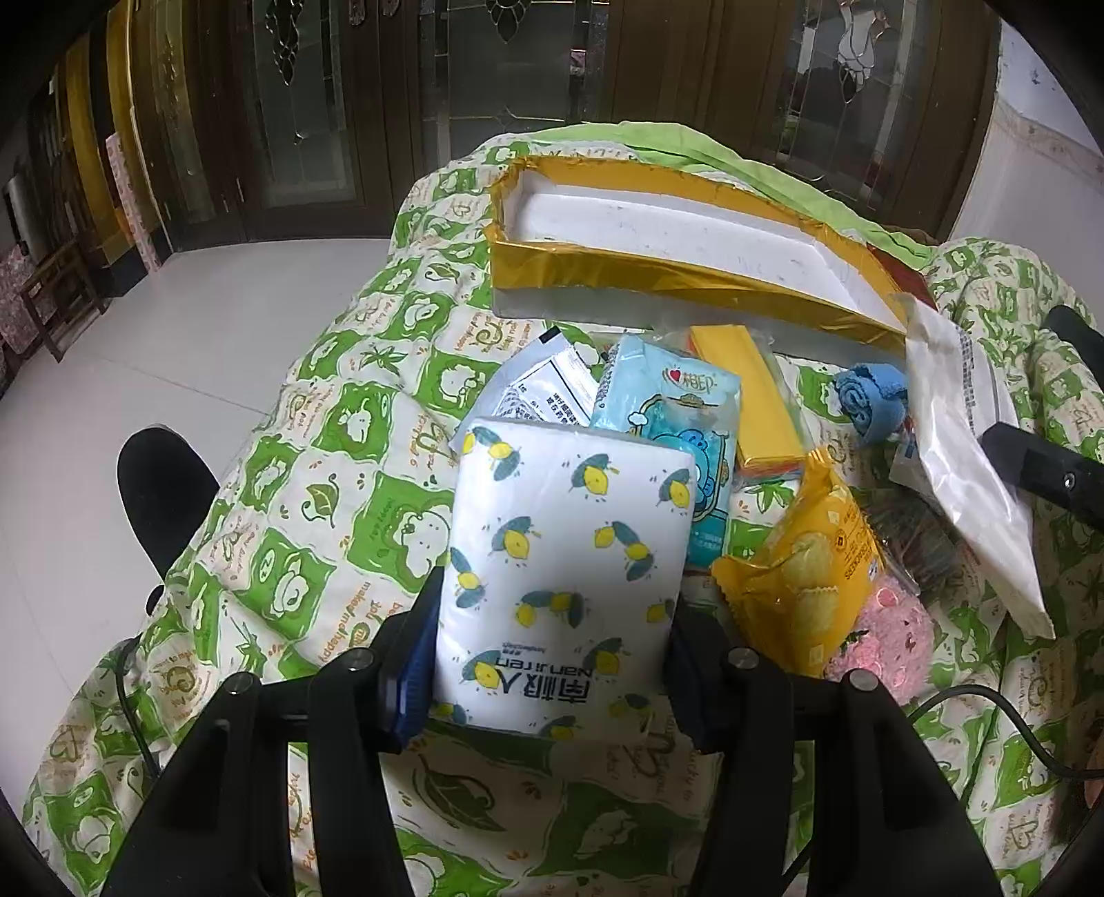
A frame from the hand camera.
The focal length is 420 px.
<question>If the yellow flat pack at (753, 394) must end up exactly halfway across the photo, which way does it travel, right or left?</question>
<answer>left</answer>
<question>Should a rope on the yellow flat pack at (753, 394) be pulled rightwards to centre it in the frame?</question>
<answer>no</answer>
<question>First claim: the lemon-print tissue pack at (566, 553) is not nearer the camera than the blue cartoon tissue pack at (684, 421). Second claim: the blue cartoon tissue pack at (684, 421) is not nearer the camera than the lemon-print tissue pack at (566, 553). Which is mistaken, the first claim or the second claim?</question>
<answer>the first claim</answer>
